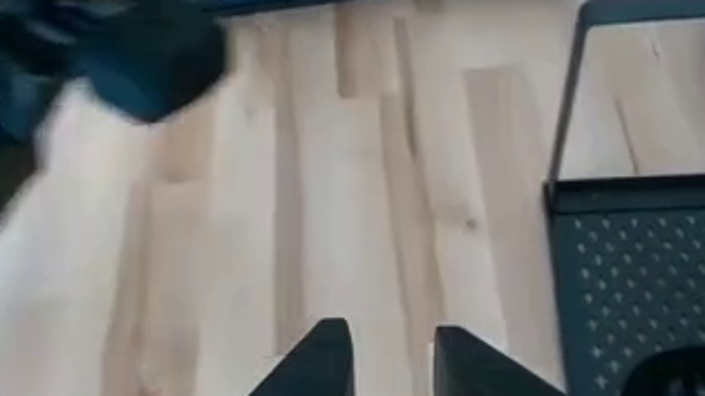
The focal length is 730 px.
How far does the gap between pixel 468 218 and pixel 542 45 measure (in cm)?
14.9

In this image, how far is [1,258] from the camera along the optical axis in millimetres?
466

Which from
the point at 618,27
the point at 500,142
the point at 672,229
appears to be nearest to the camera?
the point at 672,229

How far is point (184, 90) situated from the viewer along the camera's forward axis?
0.937 ft

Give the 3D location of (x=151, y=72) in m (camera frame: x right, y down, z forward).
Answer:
(-0.076, -0.047, 0.274)

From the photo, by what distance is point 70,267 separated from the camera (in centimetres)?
45.6

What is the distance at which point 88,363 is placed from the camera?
0.418 meters

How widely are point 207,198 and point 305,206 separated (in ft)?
0.219

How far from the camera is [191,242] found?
45.6cm

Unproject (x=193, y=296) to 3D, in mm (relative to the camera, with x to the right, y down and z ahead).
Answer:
(-97, 60, 435)

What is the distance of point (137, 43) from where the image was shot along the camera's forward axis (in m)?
0.280

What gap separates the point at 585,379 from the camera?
1.246 ft

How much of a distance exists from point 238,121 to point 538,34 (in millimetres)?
218

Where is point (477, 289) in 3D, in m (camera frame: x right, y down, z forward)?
(0.071, 0.053, 0.416)

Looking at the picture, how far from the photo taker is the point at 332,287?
0.428m

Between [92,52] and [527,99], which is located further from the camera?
[527,99]

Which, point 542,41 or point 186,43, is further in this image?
point 542,41

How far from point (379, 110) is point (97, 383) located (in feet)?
0.820

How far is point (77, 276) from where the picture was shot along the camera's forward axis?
1.483 ft

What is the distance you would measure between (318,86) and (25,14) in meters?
0.259

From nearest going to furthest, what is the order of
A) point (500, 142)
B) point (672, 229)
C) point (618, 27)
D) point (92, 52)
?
point (92, 52) < point (672, 229) < point (500, 142) < point (618, 27)

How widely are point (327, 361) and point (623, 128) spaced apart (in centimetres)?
41.8

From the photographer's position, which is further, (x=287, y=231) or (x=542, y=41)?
(x=542, y=41)
